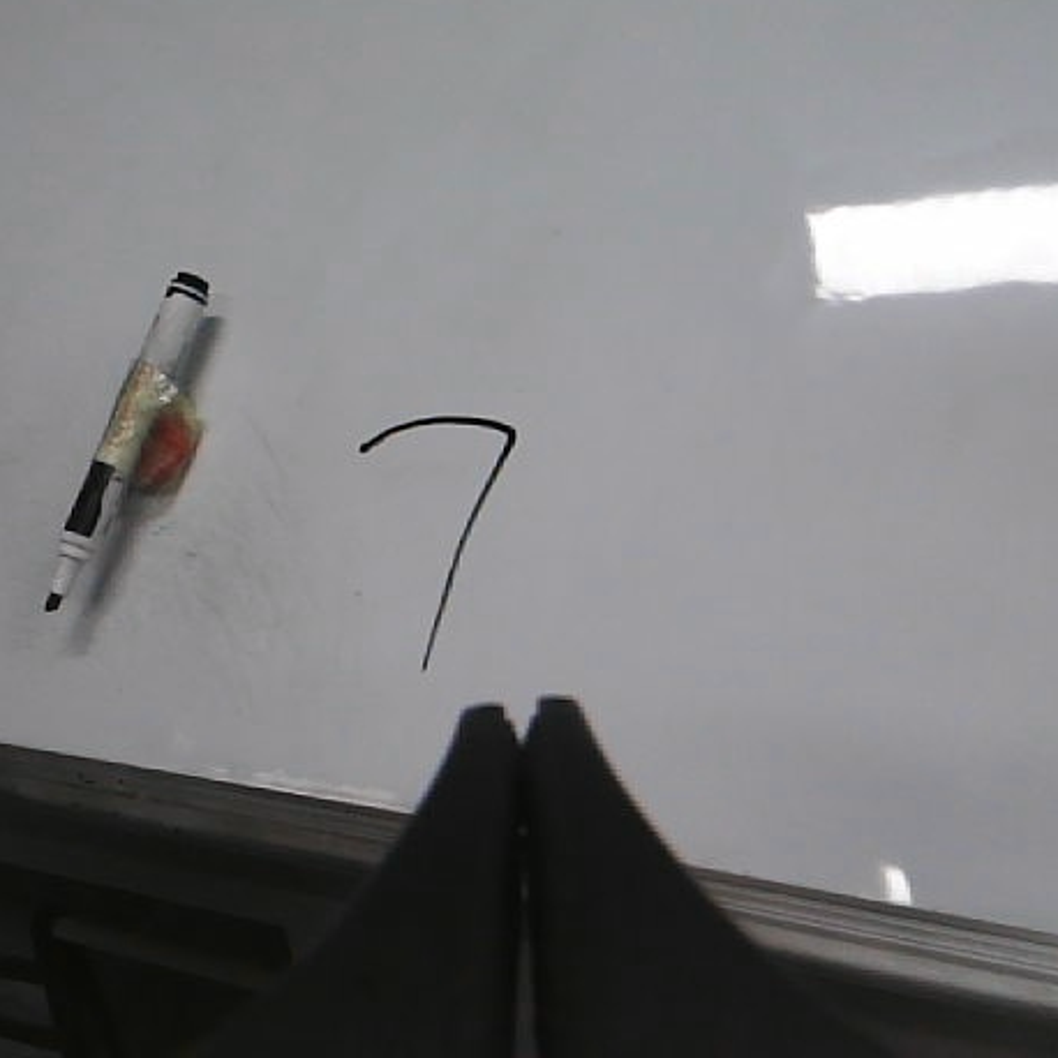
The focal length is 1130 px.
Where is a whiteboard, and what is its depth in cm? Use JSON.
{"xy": [883, 574], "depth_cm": 32.0}
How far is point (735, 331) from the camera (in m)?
0.362
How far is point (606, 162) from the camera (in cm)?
40.2
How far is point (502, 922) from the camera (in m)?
0.077
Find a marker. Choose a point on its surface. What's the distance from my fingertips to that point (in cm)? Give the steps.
Where the fingertips would meet: pixel (526, 786), depth ≈ 11.7 cm
Marker: pixel (148, 389), depth ≈ 42.8 cm
Forward = object depth - fingertip depth = 42.8 - 11.7 = 31.1 cm
Right of the fingertips ≈ -14.1 cm
Down from the fingertips ≈ -6.6 cm
Straight-line distance = √(forward² + right² + down²) = √(31.1² + (-14.1)² + (-6.6)²) = 34.8 cm
